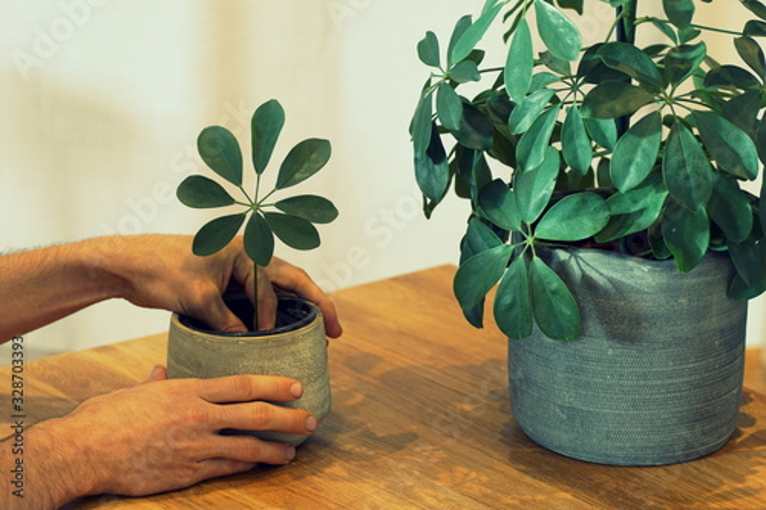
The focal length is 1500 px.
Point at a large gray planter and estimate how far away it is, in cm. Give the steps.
Pixel: (635, 363)
Opposite edges: (521, 428), (745, 302)
Apparent span = sqrt((745 - 521)**2 + (428 - 302)**2) = 257 px
True span ~ 20.0 cm
Distance = focal length * true span / apparent span = 1500 * 20.0 / 257 = 116.7 cm
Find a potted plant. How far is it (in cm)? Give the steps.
Pixel: (259, 247)
Opposite edges: (256, 109), (262, 437)
Apparent span = sqrt((262 - 256)**2 + (437 - 109)**2) = 328 px
True span ~ 25.7 cm
Distance = focal length * true span / apparent span = 1500 * 25.7 / 328 = 117.5 cm
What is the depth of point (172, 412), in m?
1.160
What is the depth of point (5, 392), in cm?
134.7
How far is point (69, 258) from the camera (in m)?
1.382
